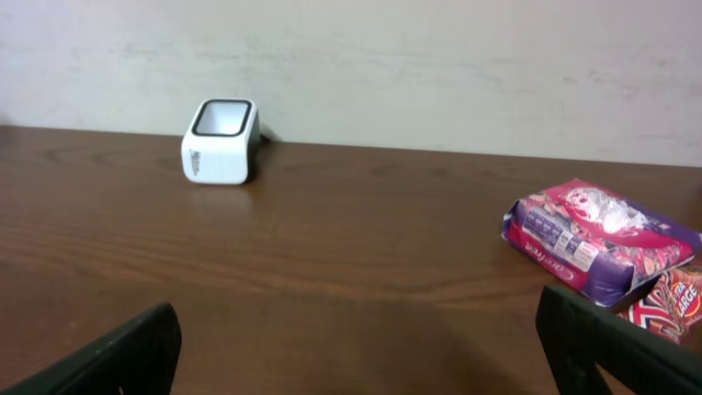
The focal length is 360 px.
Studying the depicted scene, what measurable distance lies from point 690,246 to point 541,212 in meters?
0.121

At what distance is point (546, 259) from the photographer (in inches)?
13.45

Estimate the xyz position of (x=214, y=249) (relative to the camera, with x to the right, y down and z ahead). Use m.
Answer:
(-0.139, 0.056, 0.370)

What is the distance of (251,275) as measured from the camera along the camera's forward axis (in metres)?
0.340

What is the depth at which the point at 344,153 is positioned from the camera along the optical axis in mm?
581

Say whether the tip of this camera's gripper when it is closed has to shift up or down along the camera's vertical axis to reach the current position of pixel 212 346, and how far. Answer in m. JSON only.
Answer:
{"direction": "down", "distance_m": 0.081}

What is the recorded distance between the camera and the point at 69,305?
0.304m

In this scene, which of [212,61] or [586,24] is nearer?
[586,24]

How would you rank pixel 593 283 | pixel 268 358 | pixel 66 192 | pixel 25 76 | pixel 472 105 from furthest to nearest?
pixel 25 76 → pixel 472 105 → pixel 66 192 → pixel 593 283 → pixel 268 358

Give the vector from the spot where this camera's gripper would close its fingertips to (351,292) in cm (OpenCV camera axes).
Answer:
(0.4, 5.3, 23.1)

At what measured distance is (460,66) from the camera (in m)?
0.522

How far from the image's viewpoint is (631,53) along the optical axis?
49.5cm

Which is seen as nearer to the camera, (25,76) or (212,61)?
(212,61)

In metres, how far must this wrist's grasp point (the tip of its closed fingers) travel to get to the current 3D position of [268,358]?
0.203

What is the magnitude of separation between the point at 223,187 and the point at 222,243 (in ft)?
0.402

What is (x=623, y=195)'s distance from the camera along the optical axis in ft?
1.613

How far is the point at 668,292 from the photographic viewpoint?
0.932 feet

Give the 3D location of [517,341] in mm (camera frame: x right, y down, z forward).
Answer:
(136, 117, 285)

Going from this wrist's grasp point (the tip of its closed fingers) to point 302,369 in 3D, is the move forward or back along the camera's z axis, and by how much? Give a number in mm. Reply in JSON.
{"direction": "forward", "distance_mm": 166}

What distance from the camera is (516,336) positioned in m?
0.290

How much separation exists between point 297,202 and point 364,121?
20.3 cm

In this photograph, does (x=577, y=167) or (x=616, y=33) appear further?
(x=577, y=167)

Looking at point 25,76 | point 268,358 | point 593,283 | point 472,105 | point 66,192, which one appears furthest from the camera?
point 25,76

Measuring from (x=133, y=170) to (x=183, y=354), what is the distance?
1.142ft

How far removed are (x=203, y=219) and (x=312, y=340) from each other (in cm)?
21.2

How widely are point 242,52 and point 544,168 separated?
1.646ft

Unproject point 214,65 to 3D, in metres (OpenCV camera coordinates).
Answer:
(-0.210, -0.206, 0.557)
